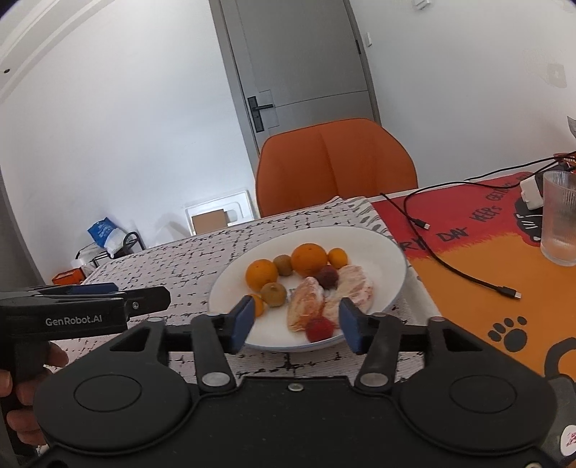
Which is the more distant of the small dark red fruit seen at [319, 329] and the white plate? white plate
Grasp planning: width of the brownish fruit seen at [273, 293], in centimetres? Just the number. 2.7
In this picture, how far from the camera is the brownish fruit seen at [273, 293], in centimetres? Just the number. 27.5
